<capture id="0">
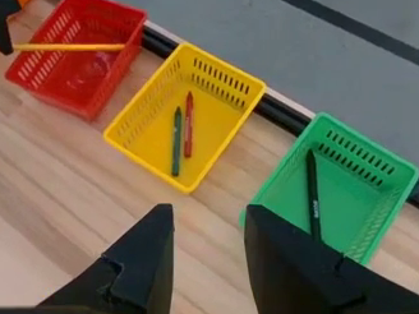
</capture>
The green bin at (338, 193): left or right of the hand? right
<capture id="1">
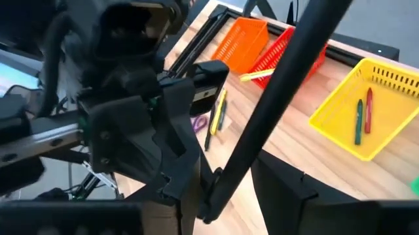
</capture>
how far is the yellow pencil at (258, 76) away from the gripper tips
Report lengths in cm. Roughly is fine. 42
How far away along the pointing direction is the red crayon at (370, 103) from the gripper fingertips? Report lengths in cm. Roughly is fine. 27
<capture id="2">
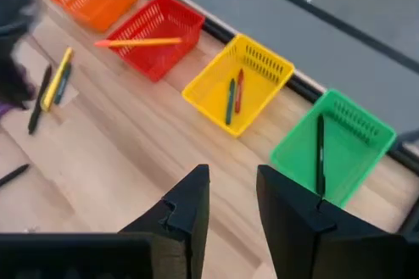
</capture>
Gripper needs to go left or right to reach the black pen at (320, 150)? right
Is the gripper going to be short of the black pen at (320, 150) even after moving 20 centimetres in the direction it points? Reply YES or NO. YES
